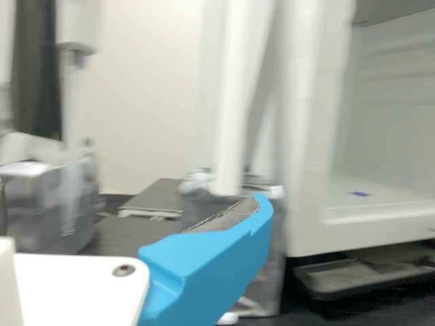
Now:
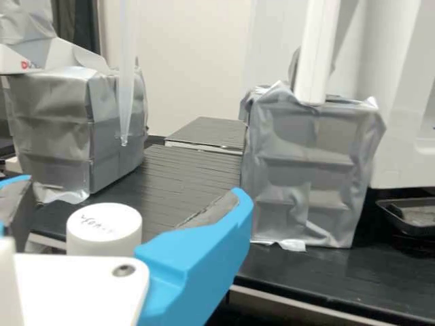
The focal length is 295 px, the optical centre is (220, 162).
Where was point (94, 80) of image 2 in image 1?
[42, 174]
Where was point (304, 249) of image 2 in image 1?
[237, 321]
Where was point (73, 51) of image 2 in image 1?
[26, 145]
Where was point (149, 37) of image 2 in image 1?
[112, 103]
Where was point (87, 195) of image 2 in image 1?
hidden
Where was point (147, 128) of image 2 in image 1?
[100, 202]
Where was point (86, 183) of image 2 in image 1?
hidden
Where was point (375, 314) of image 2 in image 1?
out of view
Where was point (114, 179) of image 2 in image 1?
hidden
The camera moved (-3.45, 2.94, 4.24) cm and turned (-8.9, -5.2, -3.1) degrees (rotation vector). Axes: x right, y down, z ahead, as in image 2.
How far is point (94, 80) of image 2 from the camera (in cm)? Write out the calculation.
Same point in image 1: (42, 174)
Lens distortion: small
Without the rotation = (42, 174) rotated by (8.9, 5.2, 3.1) degrees = (76, 120)
Disparity in y = 120 − 80 = 40 px
Pixels from centre = 120 − 162 = -42 px
Depth = (focal length × move down − pixels from centre × move ahead) / disparity = (295 × 2.94 − (-42) × 4.24) / 40 = (867.3 − (-178.08)) / 40 = 1045.38 / 40 = 26.1 cm
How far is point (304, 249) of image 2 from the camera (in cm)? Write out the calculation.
Same point in image 1: (237, 321)
Lens distortion: small
Without the rotation = (237, 321) rotated by (8.9, 5.2, 3.1) degrees = (255, 268)
Disparity in x = 255 − 304 = -49 px
Pixels from centre = 255 − 220 = 35 px
Depth = (focal length × move right − pixels from centre × move ahead) / disparity = (295 × (-3.45) − 35 × 4.24) / (-49) = (-1017.75 − 148.4) / (-49) = -1166.15 / (-49) = 23.8 cm
